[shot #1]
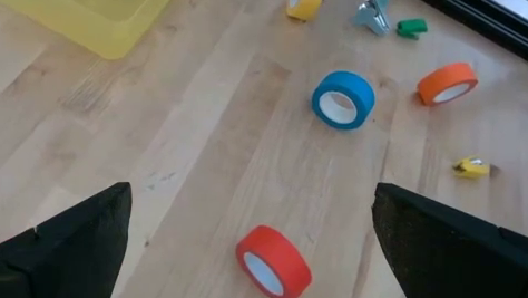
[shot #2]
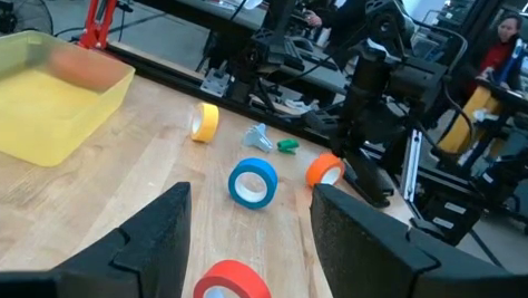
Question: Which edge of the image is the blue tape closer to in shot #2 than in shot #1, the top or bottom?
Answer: bottom

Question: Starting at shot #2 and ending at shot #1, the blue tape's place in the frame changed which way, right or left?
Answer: right

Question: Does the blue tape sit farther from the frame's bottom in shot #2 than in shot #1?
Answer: no

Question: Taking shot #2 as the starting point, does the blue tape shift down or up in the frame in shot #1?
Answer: up

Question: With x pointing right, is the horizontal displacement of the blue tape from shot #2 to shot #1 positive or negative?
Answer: positive

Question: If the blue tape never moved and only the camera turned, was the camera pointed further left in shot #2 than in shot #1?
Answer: no

